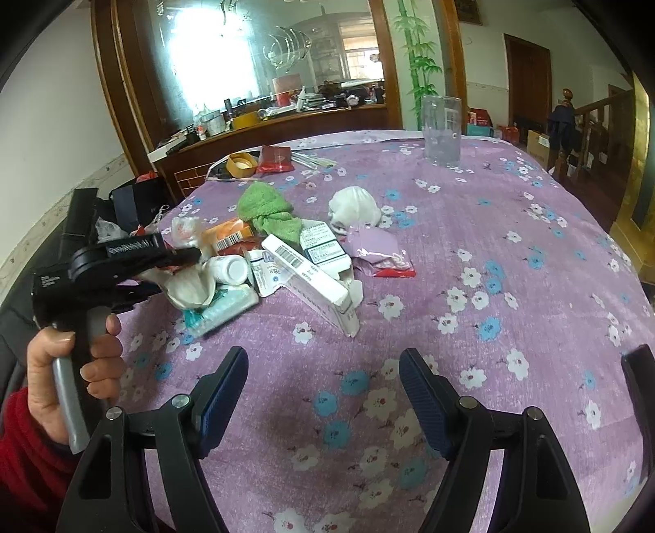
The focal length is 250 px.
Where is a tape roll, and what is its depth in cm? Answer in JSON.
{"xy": [242, 164], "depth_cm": 53.1}
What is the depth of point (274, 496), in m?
0.12
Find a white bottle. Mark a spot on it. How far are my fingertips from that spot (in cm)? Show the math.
Where the fingertips would meet: at (325, 352), depth: about 12.9 cm
White bottle: at (231, 269), depth: about 23.0 cm
Ahead = object depth - fingertip depth = 23.0 - 12.9 = 10.1 cm
Right of the fingertips: about -8.8 cm
Down from the fingertips: about -5.0 cm
Distance = sqrt(ahead^2 + right^2 + down^2) = sqrt(10.1^2 + (-8.8)^2 + (-5.0)^2) = 14.3 cm
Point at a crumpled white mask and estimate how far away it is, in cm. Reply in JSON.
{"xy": [354, 205], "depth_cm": 28.1}
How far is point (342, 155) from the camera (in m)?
0.55
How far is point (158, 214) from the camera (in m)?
1.10
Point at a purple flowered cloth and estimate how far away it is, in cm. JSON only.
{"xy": [512, 254], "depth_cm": 23.0}
